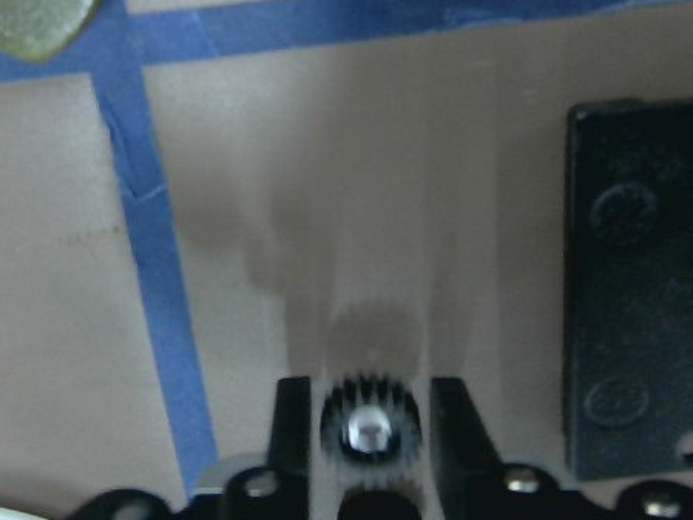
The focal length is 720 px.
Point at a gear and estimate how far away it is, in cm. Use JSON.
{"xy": [369, 417], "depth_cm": 15.5}
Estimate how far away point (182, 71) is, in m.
0.14
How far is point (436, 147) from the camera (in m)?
0.15
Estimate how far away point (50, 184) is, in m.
0.15
